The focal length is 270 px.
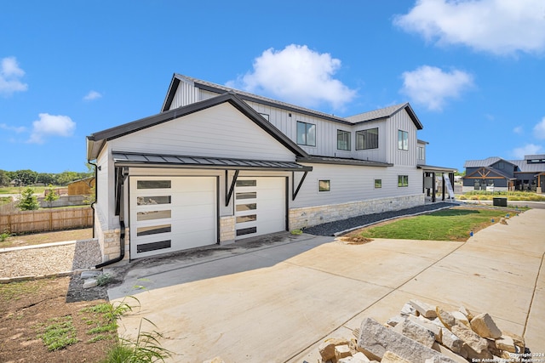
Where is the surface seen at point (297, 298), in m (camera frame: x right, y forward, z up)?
(0.49, 5.21, -2.29)

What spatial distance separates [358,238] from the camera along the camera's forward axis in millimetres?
10492

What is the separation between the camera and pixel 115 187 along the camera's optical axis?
7.48 m

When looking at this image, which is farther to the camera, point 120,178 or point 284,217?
point 284,217

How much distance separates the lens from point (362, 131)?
19.5 metres

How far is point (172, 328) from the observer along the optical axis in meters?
4.20

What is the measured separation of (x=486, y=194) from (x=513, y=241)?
3487cm

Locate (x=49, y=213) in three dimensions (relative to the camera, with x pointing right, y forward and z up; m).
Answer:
(-11.83, 14.18, -1.72)

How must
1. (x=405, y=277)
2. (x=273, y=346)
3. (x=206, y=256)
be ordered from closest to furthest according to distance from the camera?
(x=273, y=346) < (x=405, y=277) < (x=206, y=256)

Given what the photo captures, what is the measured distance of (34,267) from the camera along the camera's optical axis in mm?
7445

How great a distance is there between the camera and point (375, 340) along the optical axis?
3.19 metres

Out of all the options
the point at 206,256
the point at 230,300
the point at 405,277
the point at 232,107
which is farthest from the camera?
the point at 232,107

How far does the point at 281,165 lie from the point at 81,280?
23.6ft

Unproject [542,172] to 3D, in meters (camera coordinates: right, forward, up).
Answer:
(49.31, 48.84, 1.71)

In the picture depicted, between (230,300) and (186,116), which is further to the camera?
(186,116)

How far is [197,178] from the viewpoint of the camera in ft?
29.9

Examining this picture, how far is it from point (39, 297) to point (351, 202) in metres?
13.6

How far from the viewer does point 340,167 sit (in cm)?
1453

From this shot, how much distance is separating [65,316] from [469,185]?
63.0 metres

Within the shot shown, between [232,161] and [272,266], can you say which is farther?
[232,161]

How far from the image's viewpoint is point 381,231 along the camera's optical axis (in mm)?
11547

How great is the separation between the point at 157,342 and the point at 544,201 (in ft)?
132

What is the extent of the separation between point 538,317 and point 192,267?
7.20m
